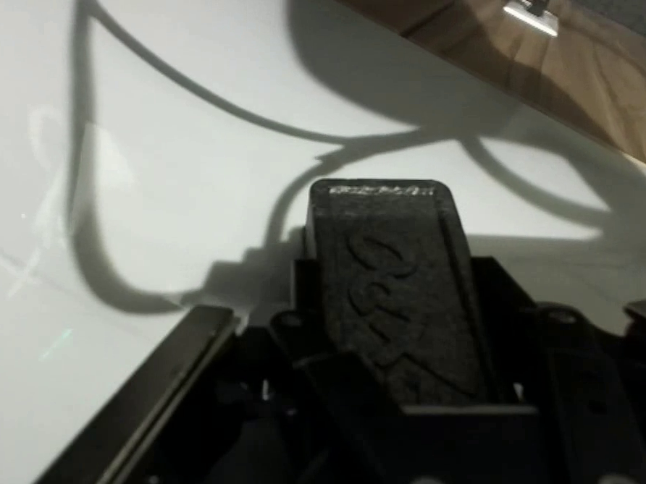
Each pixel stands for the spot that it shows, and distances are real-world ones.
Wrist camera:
Query: Can you estimate how far the point at (464, 394) is from the point at (419, 367)?
Result: approximately 1.3 cm
Query: Estimate depth: the point at (508, 469).
Result: approximately 8.4 cm
Query: Verify: the point at (464, 394) has smaller depth from the camera than the point at (201, 355). Reply YES or NO.
Result: NO
Query: Looking at this photo, what's the depth of the point at (463, 375)?
Result: approximately 14.1 cm
Query: In this picture, how far from the camera is the point at (434, 362)?
Result: approximately 14.3 cm
Query: Depth reading at the point at (419, 367)?
Result: approximately 14.3 cm
